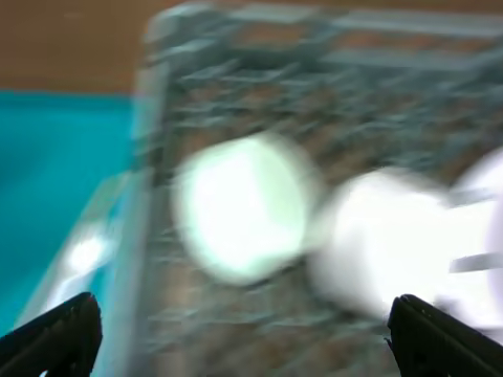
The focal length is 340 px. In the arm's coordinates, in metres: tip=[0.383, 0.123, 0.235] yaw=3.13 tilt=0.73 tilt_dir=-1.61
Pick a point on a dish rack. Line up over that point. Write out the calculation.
Dish rack: at (410, 89)
Spot straight below the gripper: (240, 299)
Offset right in the image ≈ 0.177 m
Offset up in the image ≈ 0.212 m
Image right, in the arm's axes = (cos(yaw), sin(yaw)) = (cos(3.13), sin(3.13)) = (-1.000, 0.012)
Image up, in the arm's axes = (-sin(yaw), cos(yaw)) = (-0.012, -1.000)
Move = offset right * image right + offset up * image up = 0.177 * (-1.000, 0.012) + 0.212 * (-0.012, -1.000) = (-0.180, -0.210) m
Target = tip + move = (0.383, 0.123) + (-0.180, -0.210) = (0.203, -0.087) m
Distance to move = sqrt((-0.180)^2 + (-0.210)^2) = 0.277 m
Lined up before moving (within 0.02 m)? 0.277 >= 0.02, so no
